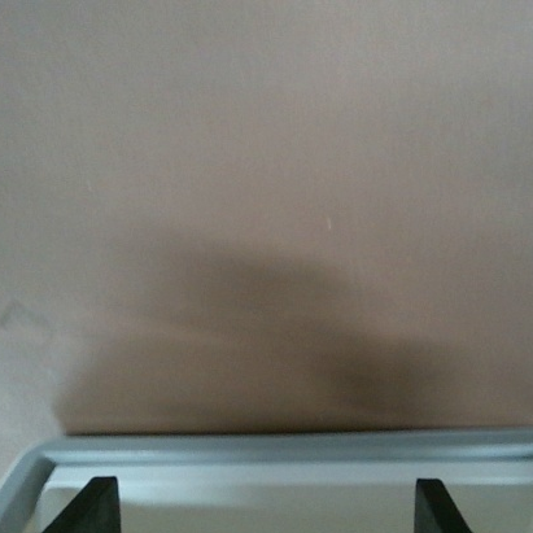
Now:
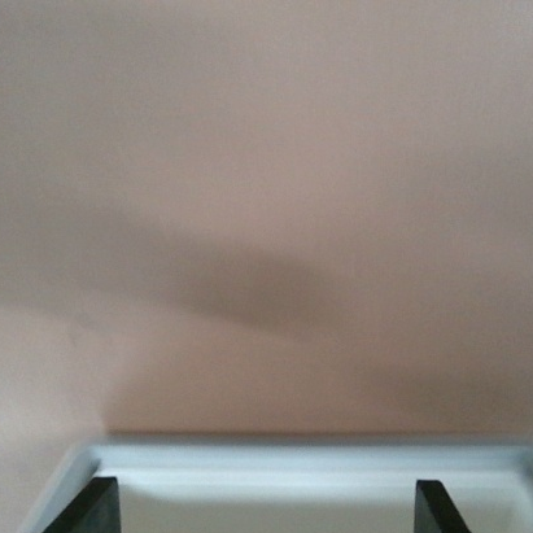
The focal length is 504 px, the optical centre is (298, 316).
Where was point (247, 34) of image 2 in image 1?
out of view
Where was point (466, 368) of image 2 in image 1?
[476, 352]
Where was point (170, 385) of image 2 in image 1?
[129, 381]
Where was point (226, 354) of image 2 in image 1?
[190, 344]
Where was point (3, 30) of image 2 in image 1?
out of view
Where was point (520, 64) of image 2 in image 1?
out of view
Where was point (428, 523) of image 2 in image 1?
on the gripper
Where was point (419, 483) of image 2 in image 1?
on the gripper
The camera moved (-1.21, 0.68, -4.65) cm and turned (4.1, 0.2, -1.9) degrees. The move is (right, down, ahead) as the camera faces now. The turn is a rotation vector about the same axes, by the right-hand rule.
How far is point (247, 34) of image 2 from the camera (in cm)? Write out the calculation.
Same point in image 1: out of view, so can't triangulate
Depth ≈ 19.7 cm
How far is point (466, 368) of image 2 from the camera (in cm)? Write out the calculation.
Same point in image 1: (476, 352)
Lens distortion: small
With the camera's turn undone = (476, 352) rotated by (-4.1, -0.2, 1.9) degrees = (474, 394)
Shift in y = 394 − 368 = 26 px
Pixels from centre = 394 − 316 = 78 px
Depth = (focal length × move down − pixels from centre × move ahead) / shift = (504 × 0.68 − 78 × (-4.65)) / 26 = (342.72 − (-362.7)) / 26 = 705.42 / 26 = 27.1 cm
